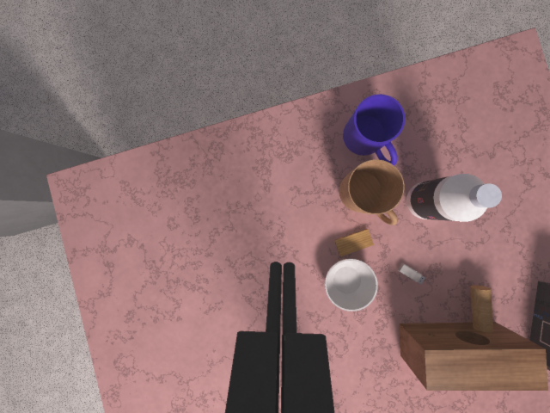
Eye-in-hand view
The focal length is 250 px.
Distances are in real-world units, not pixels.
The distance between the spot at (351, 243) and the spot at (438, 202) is 0.155 metres.
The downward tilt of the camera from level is 86 degrees.
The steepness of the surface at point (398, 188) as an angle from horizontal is 89 degrees.
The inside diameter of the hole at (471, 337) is 0.043 metres.
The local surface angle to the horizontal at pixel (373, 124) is 1 degree.
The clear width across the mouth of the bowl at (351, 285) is 0.084 metres.
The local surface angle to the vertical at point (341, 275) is 90 degrees.
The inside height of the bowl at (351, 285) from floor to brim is 0.030 metres.
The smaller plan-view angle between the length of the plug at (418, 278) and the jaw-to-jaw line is 31 degrees.
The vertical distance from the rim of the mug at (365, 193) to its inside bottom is 0.083 metres.
